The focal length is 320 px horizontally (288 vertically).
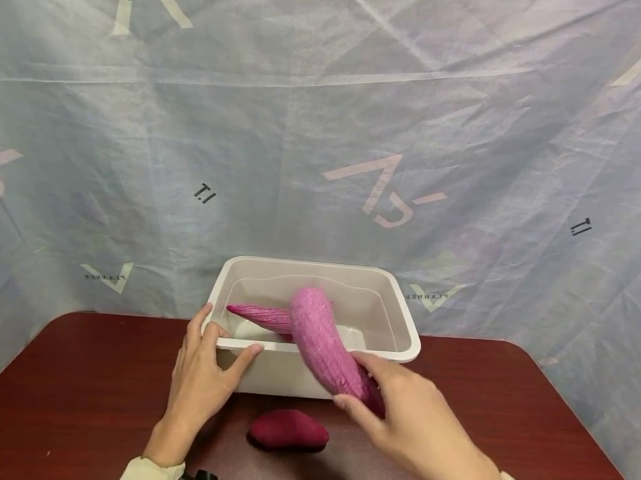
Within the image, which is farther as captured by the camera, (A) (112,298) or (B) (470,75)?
(A) (112,298)

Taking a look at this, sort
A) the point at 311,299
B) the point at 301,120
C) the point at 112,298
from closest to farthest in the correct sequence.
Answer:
the point at 311,299 → the point at 301,120 → the point at 112,298

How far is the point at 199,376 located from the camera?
37.2 cm

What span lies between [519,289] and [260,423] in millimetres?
541

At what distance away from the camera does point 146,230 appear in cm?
50.8

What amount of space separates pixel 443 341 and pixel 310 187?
51.6 cm

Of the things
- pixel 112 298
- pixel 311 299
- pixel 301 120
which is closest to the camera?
pixel 311 299

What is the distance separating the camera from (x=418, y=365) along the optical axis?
65.0cm

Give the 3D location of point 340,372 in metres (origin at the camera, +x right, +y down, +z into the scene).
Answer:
(0.020, 0.155, 0.332)

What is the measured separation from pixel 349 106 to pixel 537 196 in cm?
34.7

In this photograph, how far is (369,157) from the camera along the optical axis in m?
0.458

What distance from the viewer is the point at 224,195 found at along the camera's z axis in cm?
51.1

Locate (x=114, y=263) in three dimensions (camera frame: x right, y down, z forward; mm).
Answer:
(-371, 47, 549)

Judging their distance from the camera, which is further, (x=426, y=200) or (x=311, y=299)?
(x=426, y=200)

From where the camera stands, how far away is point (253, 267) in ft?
1.981

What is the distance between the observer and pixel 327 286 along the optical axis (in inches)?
25.60

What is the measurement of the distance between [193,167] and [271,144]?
14.0cm

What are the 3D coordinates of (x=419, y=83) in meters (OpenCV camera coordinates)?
(0.120, -0.212, 0.392)

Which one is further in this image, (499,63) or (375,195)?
(375,195)

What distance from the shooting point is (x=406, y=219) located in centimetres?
53.4

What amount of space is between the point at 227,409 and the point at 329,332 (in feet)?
0.940

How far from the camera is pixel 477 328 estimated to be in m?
0.713

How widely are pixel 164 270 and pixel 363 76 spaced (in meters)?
0.486
